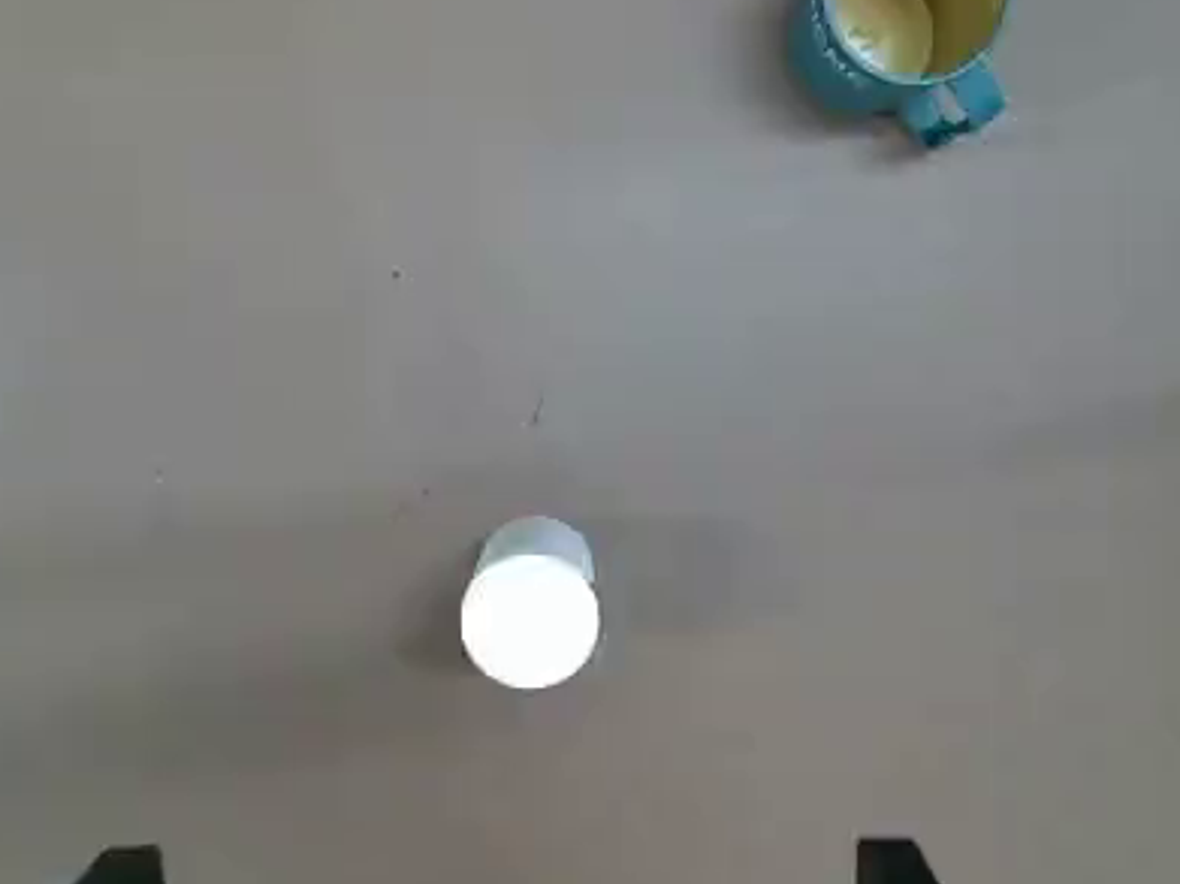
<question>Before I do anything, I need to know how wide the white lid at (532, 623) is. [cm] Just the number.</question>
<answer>6</answer>
